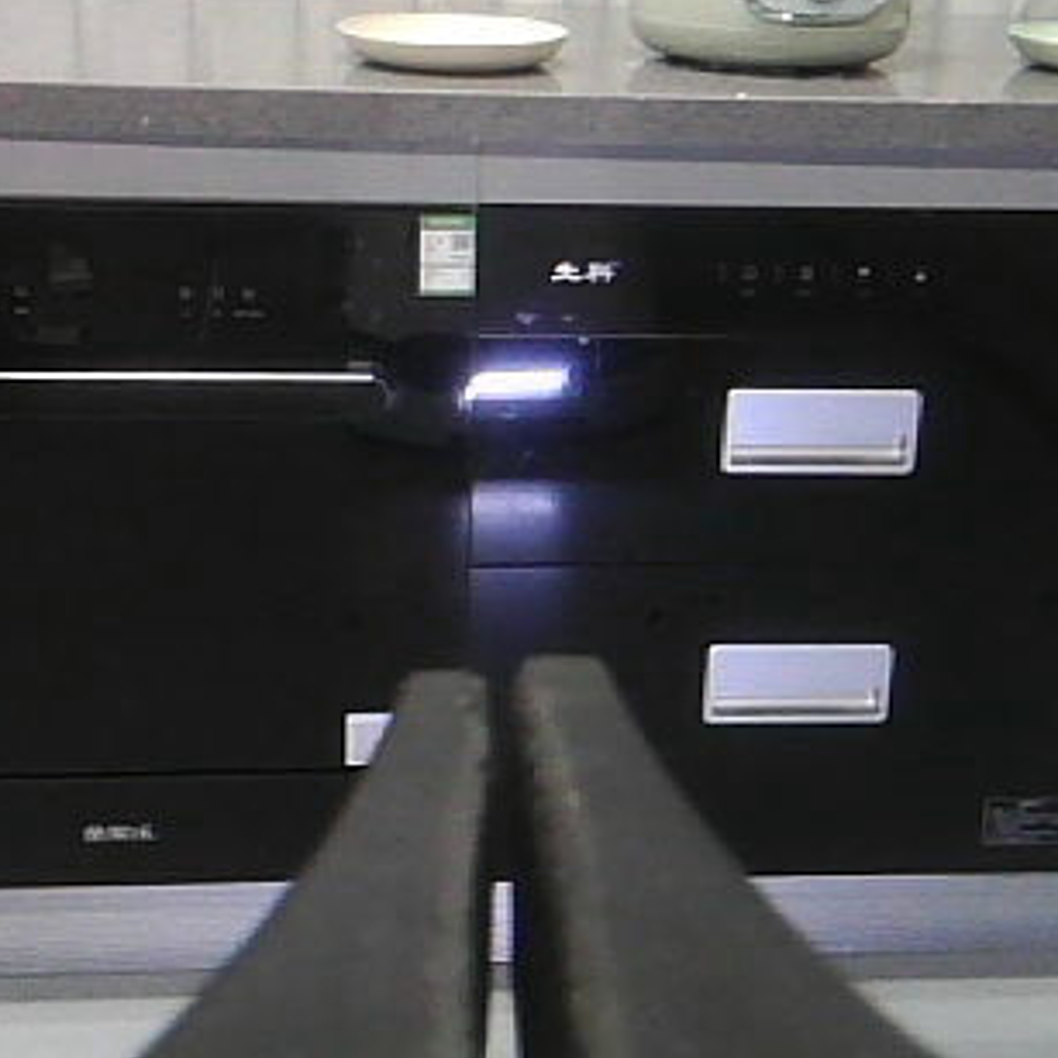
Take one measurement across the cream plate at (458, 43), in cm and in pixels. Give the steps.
Actual span ≈ 17.9 cm
Opposite edges: (342, 43), (563, 43)
Span in the image = 563 − 342 = 221 px
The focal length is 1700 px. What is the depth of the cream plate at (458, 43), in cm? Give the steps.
Distance from the camera = focal length × actual span / span in the image = 1700 × 17.9 / 221 = 137.7 cm
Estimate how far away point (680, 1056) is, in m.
0.071
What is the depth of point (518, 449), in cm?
139.3
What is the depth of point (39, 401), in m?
1.333
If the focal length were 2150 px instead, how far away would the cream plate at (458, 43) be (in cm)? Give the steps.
Distance from the camera = focal length × actual span / span in the image = 2150 × 17.9 / 221 = 174.1 cm
